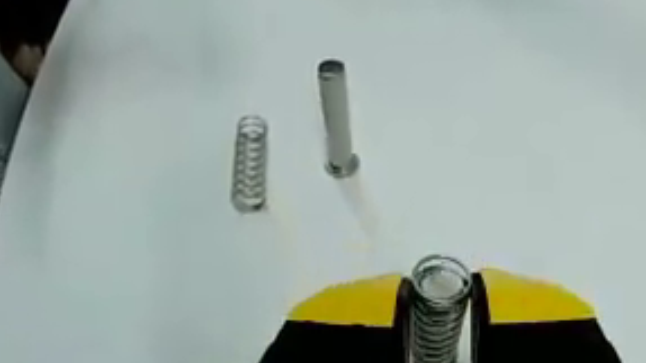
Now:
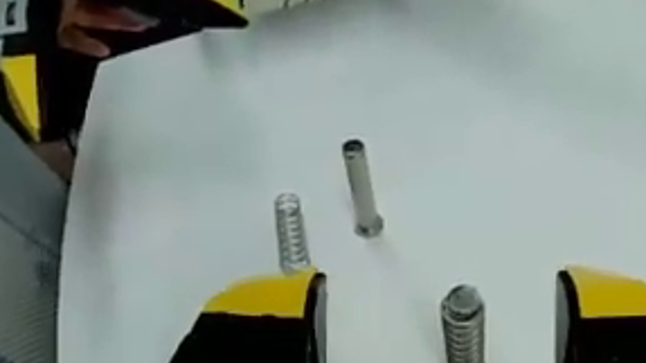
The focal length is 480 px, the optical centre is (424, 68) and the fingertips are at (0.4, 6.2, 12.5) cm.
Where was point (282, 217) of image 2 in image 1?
[243, 142]
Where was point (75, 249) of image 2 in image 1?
[24, 153]
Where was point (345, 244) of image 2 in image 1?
[311, 182]
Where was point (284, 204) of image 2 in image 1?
[248, 127]
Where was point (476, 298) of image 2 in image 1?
[459, 285]
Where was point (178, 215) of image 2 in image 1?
[133, 129]
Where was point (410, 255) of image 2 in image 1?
[380, 203]
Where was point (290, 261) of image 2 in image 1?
[243, 196]
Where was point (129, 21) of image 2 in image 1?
out of view
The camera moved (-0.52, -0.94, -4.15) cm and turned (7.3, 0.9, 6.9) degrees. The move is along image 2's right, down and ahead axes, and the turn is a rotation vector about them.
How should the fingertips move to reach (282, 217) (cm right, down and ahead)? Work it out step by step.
Same point in image 1: (243, 142)
Lens distortion: significant, but it mostly cancels in the depth
With the camera's turn undone = (243, 142) rotated by (-7.3, -0.9, -6.9) degrees = (243, 230)
Parallax in x = 243 - 282 = -39 px
Pixels from centre = 243 - 424 = -181 px
Depth = (focal length * move right - pixels from centre * move ahead) / parallax = (480 * (-0.52) - (-181) * (-4.15)) / (-39) = (-249.6 - 751.15) / (-39) = -1000.75 / (-39) = 25.7 cm
Right of the camera ~ -8.1 cm
Down from the camera ~ 8.5 cm
From the fingertips = (right, down, depth) - fingertips = (-8.1, 8.5, 25.7) - (0.4, 6.2, 12.5) = (-8.5, 2.3, 13.2) cm
If I closed now, would that point be between the fingertips? no
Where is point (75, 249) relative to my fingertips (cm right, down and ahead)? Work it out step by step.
Same point in image 1: (24, 153)
Lens distortion: too large to triangulate
Depth ~ 23.5 cm
Right of the camera ~ -22.8 cm
Down from the camera ~ 11.8 cm
From the fingertips = (right, down, depth) - fingertips = (-22.8, 11.8, 23.5) - (0.4, 6.2, 12.5) = (-23.2, 5.6, 11.0) cm
If I closed now, would that point be between the fingertips? no
